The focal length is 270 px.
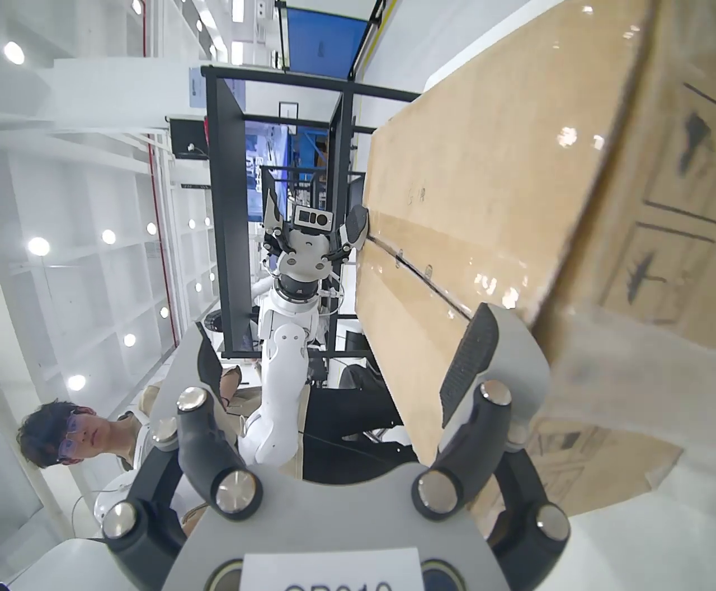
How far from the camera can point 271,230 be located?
33.5 centimetres

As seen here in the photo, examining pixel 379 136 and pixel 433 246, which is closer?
pixel 433 246

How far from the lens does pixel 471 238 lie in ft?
0.398

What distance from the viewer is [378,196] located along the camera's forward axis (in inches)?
11.76

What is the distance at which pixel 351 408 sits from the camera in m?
0.828

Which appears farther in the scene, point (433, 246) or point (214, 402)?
point (433, 246)

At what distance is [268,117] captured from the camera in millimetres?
949

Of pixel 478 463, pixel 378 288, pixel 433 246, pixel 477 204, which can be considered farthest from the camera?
pixel 378 288

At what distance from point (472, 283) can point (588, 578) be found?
1.056ft

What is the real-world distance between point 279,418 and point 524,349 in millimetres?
475

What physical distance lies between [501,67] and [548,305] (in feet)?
0.316

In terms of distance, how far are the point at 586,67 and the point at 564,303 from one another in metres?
0.069

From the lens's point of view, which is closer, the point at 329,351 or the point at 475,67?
the point at 475,67

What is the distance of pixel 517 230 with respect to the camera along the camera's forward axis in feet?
0.305

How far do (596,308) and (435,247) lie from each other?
0.284 feet

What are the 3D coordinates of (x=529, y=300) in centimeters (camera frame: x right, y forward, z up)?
(5.9, 8.7, -0.2)

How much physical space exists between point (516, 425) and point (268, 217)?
0.313 metres

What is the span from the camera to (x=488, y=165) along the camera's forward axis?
109 millimetres

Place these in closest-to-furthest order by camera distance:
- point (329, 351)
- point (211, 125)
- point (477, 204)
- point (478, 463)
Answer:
point (478, 463) → point (477, 204) → point (211, 125) → point (329, 351)

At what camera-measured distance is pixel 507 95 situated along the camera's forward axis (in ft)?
0.325

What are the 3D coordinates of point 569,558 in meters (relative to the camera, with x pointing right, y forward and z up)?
(0.213, 0.240, -0.253)

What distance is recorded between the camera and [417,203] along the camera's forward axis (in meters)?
0.186

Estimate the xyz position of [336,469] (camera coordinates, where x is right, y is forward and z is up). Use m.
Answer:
(-0.034, 0.693, -0.442)
